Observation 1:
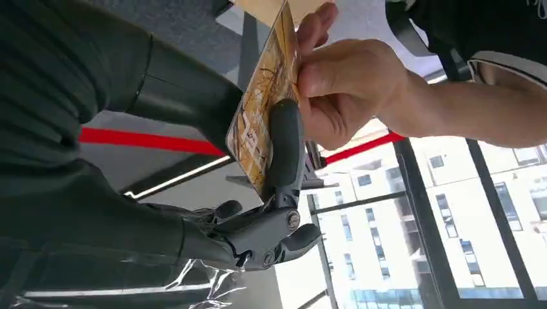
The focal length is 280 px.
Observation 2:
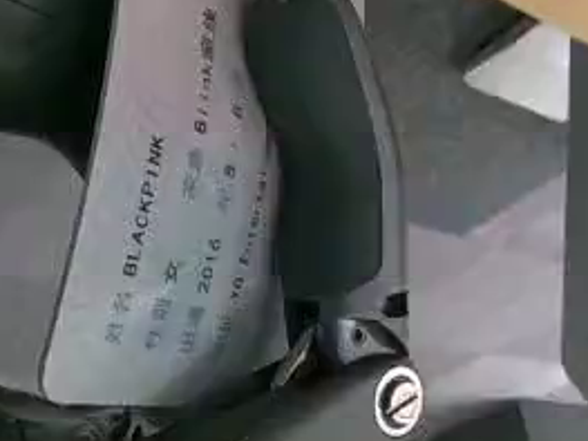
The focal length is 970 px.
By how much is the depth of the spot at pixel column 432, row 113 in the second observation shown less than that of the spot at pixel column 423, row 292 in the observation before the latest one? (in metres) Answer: 1.29 metres.
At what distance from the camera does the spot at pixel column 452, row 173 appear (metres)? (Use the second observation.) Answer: Around 1.83 metres.
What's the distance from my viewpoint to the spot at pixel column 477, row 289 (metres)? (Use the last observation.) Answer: Around 2.32 metres.
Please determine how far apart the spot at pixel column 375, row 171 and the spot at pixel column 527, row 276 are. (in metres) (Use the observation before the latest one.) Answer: Around 1.63 metres.
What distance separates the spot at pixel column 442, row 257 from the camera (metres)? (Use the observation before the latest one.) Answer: Around 2.70 metres.
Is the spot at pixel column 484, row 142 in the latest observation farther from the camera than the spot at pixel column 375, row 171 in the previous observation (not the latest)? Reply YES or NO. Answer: NO.
